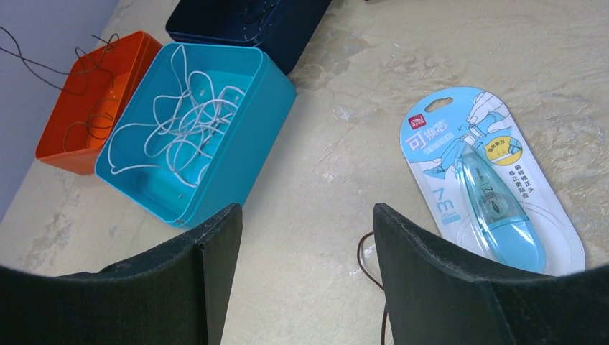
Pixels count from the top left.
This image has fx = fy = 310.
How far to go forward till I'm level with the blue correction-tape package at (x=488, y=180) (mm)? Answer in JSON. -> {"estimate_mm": 43}
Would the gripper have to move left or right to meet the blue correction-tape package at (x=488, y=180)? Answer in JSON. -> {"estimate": "right"}
